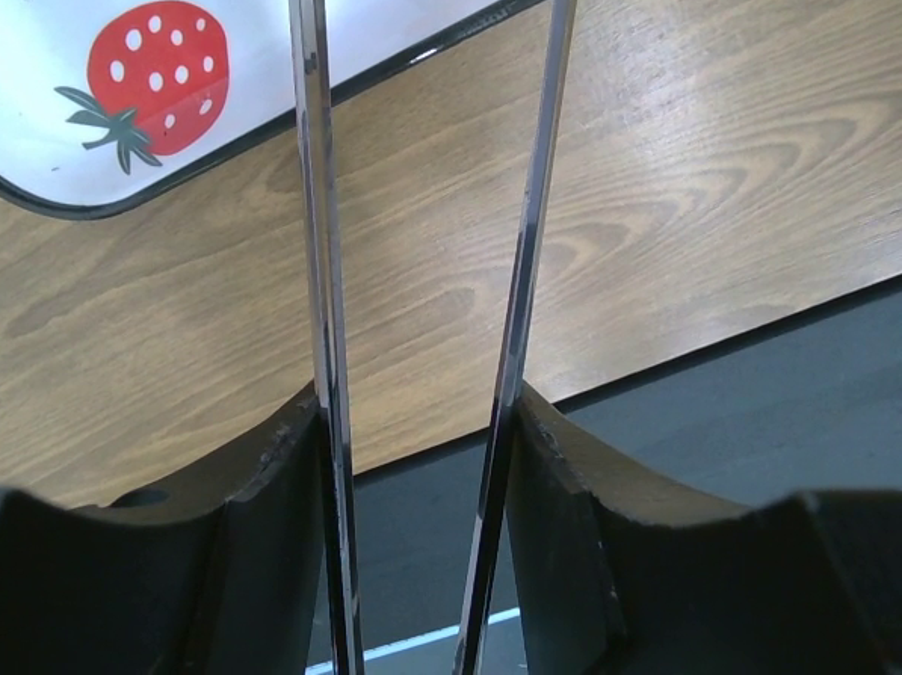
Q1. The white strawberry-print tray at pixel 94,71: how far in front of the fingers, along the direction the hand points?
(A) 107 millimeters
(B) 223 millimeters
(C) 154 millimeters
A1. (A) 107 millimeters

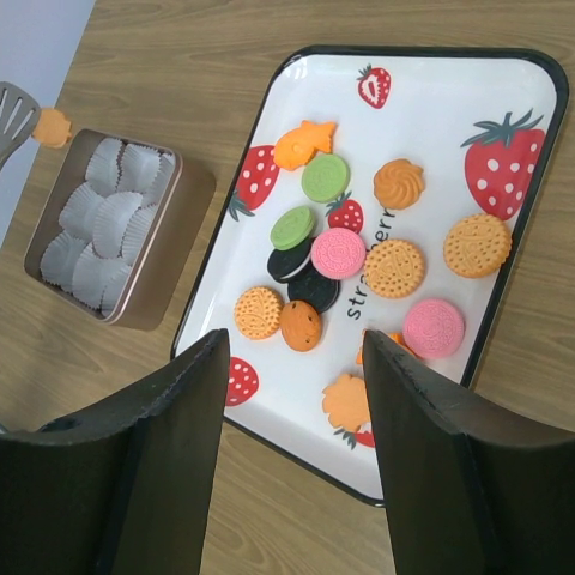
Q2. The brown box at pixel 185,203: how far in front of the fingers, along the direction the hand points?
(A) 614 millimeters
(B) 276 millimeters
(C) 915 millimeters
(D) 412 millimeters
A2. (B) 276 millimeters

